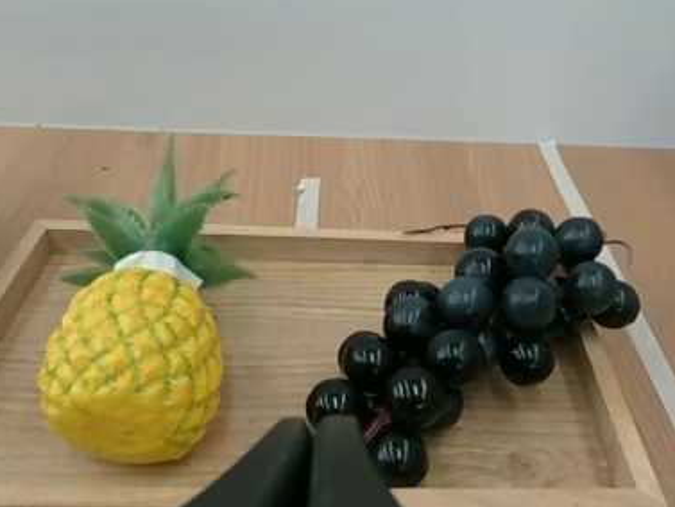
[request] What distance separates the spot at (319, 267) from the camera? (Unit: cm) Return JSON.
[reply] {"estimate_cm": 34.5}
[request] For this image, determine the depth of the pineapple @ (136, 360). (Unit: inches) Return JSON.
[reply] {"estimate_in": 8.7}
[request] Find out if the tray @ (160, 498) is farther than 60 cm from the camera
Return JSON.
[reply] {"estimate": false}
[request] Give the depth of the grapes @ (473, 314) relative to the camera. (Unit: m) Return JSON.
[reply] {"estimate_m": 0.249}
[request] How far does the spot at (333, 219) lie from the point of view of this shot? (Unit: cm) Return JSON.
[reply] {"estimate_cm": 39.7}
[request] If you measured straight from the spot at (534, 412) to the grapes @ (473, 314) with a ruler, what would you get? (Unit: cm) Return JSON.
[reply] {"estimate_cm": 5.3}
